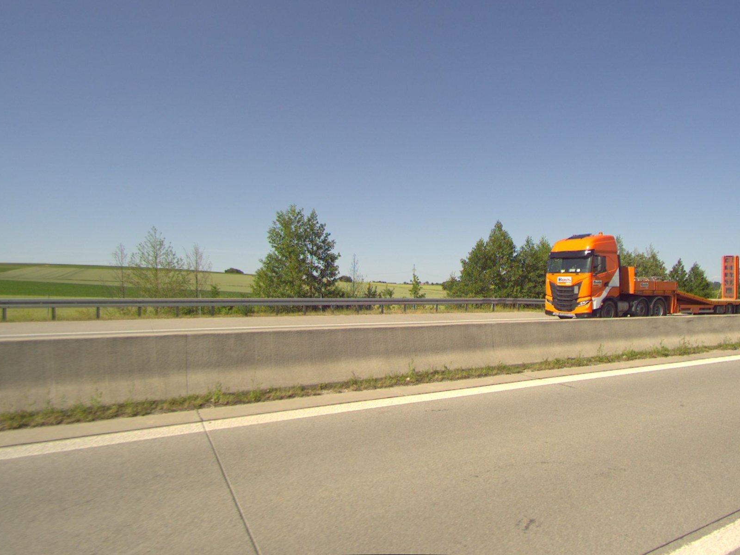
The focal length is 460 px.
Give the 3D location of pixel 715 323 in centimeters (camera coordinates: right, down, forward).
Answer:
(919, 118, 1154)

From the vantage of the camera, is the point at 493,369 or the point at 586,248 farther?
the point at 586,248

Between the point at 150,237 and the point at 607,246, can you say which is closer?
the point at 607,246

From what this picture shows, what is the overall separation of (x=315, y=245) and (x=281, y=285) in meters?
3.33

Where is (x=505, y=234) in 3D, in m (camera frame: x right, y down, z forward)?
(9.78, -3.00, 32.28)

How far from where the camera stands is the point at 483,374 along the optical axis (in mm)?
7119

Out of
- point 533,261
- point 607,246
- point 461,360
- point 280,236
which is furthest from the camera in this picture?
point 533,261

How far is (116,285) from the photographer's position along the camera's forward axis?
2225cm

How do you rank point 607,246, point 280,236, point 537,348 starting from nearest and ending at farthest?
point 537,348
point 607,246
point 280,236

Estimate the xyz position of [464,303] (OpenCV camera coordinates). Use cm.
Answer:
(620, 163, 2942)

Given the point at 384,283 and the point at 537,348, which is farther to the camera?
the point at 384,283

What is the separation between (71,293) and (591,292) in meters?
21.0

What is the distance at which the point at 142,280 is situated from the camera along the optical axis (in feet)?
72.9

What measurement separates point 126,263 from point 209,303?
4304 millimetres

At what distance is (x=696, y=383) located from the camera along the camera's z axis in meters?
6.57

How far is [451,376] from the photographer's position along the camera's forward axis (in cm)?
698

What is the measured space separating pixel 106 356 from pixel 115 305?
742 inches

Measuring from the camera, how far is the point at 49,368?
16.9ft

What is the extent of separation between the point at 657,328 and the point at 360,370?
7851 millimetres

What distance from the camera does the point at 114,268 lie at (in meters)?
22.7

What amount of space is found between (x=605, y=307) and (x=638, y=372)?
1321 centimetres

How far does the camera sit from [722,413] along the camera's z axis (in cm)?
504

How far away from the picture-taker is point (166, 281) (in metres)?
21.6
